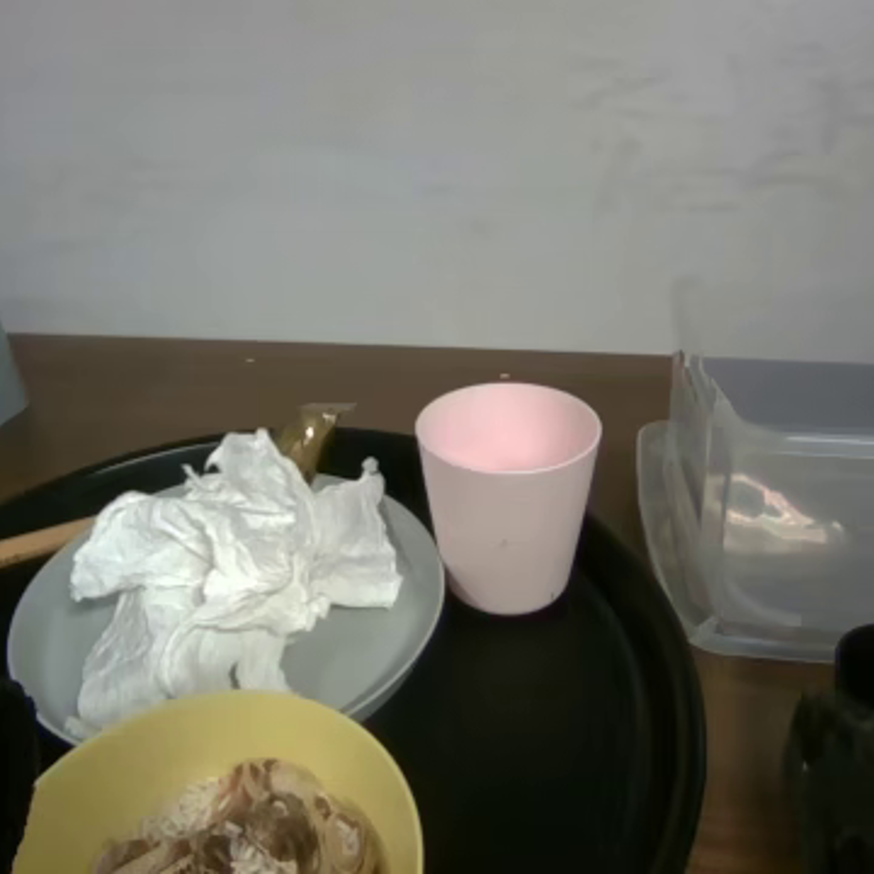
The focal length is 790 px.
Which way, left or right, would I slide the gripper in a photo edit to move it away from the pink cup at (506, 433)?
left
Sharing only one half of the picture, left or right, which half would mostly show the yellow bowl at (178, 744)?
left
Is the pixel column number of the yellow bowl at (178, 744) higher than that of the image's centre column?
no
